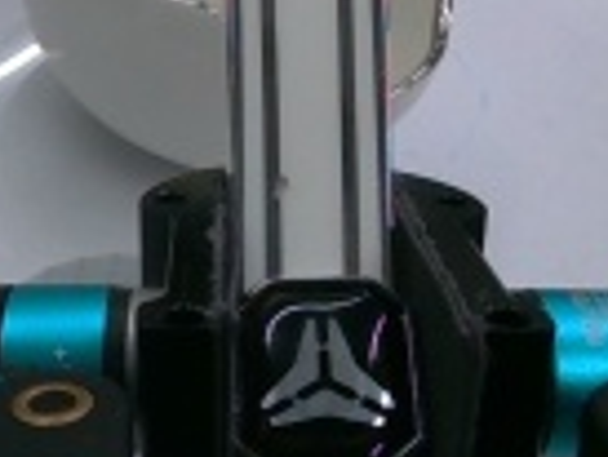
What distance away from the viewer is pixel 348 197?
0.089 m

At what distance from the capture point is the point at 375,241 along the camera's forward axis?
91 mm

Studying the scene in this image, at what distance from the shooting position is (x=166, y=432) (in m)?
0.078

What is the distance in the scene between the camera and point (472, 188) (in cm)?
37.0

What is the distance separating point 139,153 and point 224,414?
230 mm

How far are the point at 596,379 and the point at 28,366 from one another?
46mm

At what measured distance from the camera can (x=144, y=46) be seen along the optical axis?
0.240 meters

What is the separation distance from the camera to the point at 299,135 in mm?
87

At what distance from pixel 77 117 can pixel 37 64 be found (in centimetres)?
2.5

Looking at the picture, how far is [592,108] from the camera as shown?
17.08 inches

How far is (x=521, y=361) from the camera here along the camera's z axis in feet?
0.251

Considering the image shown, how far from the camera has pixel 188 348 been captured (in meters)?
0.077

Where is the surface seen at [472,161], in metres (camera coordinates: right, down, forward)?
(0.064, -0.026, 0.380)

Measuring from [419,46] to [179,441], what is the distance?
23.7 cm

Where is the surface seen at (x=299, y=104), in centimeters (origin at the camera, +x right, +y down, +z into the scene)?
(-0.1, -1.1, 8.7)

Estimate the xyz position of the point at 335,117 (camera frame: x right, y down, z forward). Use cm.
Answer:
(0.3, -1.0, 8.8)
